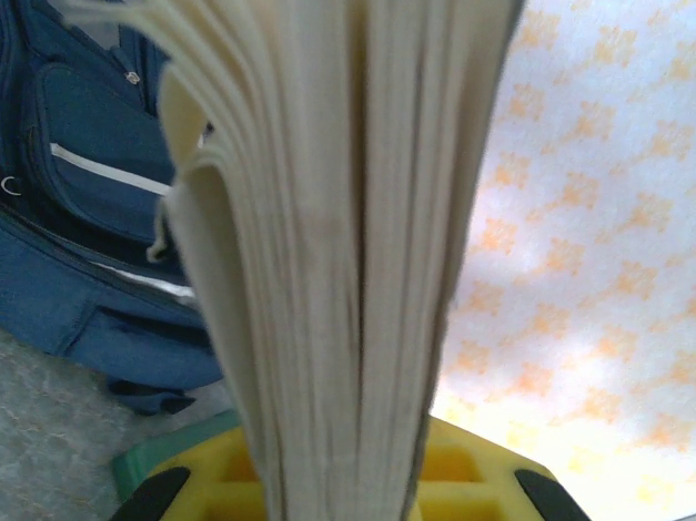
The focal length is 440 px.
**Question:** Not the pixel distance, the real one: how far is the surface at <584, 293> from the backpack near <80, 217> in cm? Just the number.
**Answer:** 60.6

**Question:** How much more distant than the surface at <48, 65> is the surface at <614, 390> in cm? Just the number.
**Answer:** 28.6

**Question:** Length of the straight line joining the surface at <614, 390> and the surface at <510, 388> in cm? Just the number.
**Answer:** 14.1

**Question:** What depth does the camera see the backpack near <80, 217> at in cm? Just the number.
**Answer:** 28.5

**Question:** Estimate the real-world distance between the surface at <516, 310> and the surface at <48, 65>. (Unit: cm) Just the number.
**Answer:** 60.8

